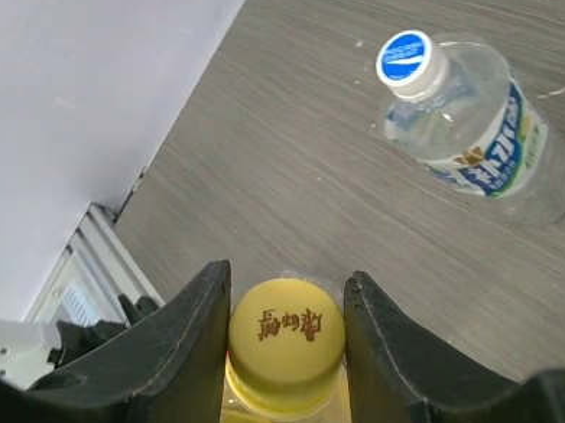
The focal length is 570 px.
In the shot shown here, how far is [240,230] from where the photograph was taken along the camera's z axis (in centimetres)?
60.1

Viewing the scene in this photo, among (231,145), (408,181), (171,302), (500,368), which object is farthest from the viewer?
(231,145)

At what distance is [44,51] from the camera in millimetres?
677

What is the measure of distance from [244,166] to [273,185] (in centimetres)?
5.4

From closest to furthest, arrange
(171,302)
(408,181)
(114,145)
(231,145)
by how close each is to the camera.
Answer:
(171,302)
(408,181)
(231,145)
(114,145)

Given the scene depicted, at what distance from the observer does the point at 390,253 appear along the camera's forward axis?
0.47 m

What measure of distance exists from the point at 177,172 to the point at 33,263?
275 millimetres

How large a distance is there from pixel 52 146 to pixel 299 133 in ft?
1.16

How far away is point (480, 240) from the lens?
0.43 meters

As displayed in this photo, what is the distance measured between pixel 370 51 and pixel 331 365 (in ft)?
1.53

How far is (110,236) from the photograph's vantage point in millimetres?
757

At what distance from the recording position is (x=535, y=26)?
1.455 ft

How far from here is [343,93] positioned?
0.56 m

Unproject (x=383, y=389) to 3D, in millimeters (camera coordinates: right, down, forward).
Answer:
(15, 26, 82)

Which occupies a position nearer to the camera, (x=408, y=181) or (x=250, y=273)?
(x=408, y=181)

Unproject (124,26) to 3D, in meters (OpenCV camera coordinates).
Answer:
(-0.198, -0.232, 0.714)

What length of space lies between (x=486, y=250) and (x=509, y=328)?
6.0 cm

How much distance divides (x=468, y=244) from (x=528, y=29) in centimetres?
18.1

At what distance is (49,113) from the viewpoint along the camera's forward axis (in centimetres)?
71.6

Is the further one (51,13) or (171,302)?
(51,13)

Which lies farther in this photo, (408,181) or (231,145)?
(231,145)

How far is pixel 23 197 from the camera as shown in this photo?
75.3cm

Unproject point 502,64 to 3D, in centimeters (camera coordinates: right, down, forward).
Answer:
(11.2, -7.5, 28.5)
